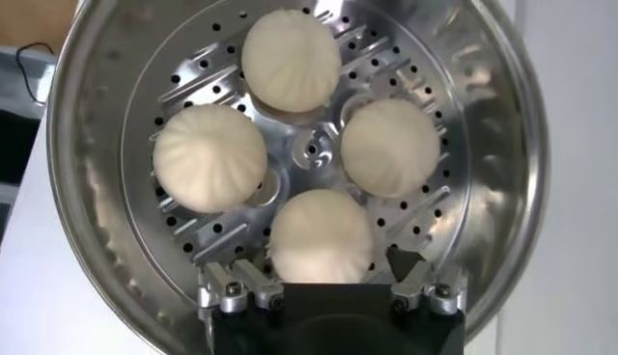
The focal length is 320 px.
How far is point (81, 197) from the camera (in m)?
0.165
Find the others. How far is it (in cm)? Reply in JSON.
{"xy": [210, 159], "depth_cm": 19.8}
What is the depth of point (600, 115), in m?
0.486
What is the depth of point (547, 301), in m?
0.427
